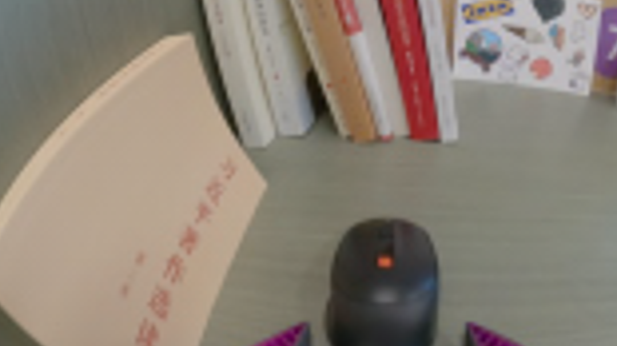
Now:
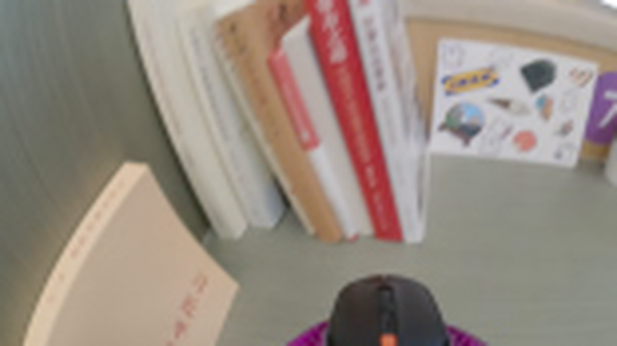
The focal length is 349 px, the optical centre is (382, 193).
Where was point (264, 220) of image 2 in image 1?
[294, 126]
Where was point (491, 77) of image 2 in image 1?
[507, 6]
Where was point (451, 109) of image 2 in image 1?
[471, 35]
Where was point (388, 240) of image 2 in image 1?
[423, 140]
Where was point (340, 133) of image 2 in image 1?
[381, 18]
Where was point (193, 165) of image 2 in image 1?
[228, 56]
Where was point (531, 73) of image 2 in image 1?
[542, 4]
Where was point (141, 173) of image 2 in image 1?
[182, 40]
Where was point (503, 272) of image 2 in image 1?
[540, 168]
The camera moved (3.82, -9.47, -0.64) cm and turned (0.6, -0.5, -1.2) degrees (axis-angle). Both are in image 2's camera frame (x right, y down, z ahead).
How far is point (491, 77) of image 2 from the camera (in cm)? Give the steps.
In image 1: (507, 6)
Lens distortion: too large to triangulate
Depth by eye ≈ 39.3 cm
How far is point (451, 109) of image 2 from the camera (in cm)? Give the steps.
In image 1: (471, 35)
Lens distortion: too large to triangulate
Depth by eye ≈ 42.2 cm
